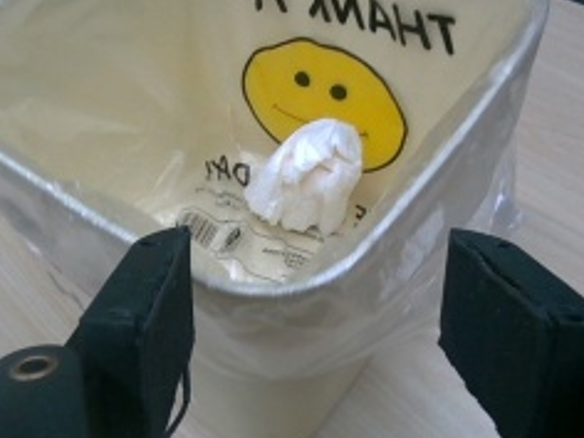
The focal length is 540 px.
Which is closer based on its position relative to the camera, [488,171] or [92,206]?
[92,206]

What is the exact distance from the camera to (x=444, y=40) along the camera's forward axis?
0.210 m

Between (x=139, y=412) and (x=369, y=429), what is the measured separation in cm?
17.9

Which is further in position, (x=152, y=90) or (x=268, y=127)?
(x=268, y=127)

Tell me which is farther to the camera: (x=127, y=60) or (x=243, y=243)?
(x=243, y=243)

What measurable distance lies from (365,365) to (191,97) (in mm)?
160

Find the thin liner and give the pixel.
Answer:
(471, 226)

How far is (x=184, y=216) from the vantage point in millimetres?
290

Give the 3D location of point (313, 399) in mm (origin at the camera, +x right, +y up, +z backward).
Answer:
(7, -66, -194)

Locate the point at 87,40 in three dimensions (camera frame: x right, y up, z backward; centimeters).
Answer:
(-8.2, 7.1, -21.3)

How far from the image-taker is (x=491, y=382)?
8.3 centimetres

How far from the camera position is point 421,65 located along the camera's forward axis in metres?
0.222

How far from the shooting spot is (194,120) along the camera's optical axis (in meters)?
0.291

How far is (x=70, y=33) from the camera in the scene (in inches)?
8.06

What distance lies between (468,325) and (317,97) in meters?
0.195

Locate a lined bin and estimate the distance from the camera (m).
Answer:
(120, 169), 0.258 m

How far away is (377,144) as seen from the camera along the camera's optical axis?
262mm

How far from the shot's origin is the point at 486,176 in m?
0.143

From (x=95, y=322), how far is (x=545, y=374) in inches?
2.32
